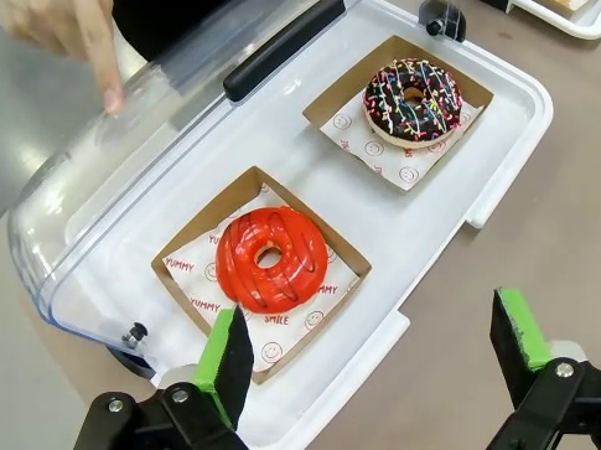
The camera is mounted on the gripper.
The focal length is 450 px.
**Question:** If the gripper drifted off the red-glazed donut seen at (280, 288) and ended up over the chocolate sprinkled donut seen at (426, 118), which way did it drift, left or right?
**Answer:** right

**Question:** If the chocolate sprinkled donut seen at (426, 118) were stacked directly on top of the red-glazed donut seen at (280, 288), which way would the chocolate sprinkled donut seen at (426, 118) have to shift sideways in the image: left or right?
**Answer:** left

